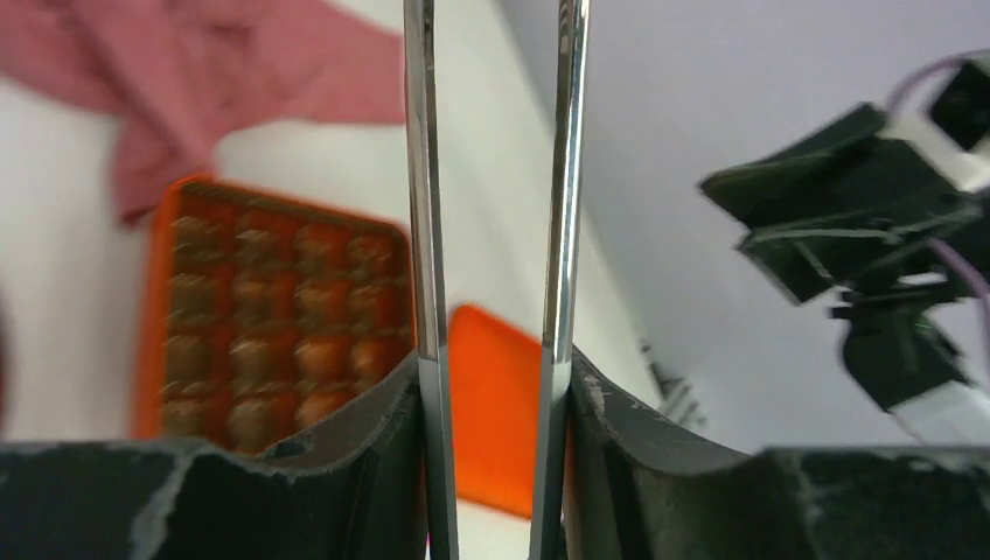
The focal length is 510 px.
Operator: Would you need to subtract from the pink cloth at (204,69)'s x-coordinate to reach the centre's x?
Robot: no
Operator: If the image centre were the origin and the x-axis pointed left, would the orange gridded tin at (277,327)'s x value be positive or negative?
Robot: positive
